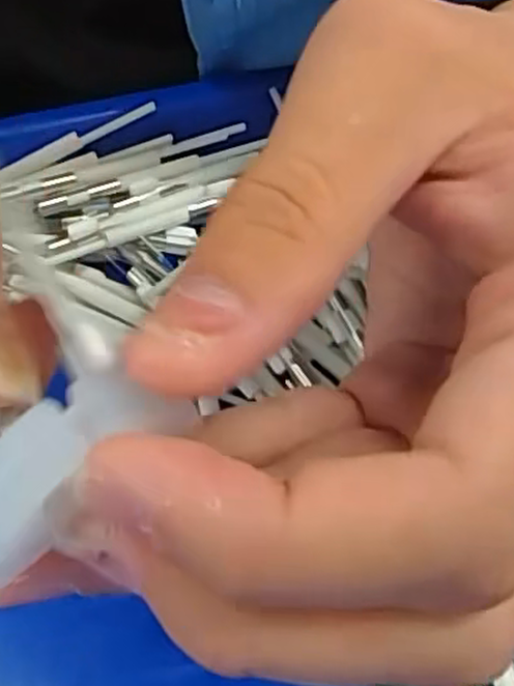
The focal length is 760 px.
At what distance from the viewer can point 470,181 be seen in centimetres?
11.8

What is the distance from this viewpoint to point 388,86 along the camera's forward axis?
0.11 metres

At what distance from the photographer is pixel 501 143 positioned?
0.12 metres

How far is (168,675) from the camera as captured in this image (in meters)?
0.16

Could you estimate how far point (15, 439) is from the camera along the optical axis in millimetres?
89

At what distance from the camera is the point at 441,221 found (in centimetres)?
12.2

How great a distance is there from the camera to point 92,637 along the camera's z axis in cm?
16.5

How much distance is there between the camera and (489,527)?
83mm

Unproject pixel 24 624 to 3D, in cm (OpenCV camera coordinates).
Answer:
(-5.2, 6.3, 16.5)

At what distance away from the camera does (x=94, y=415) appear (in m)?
0.09
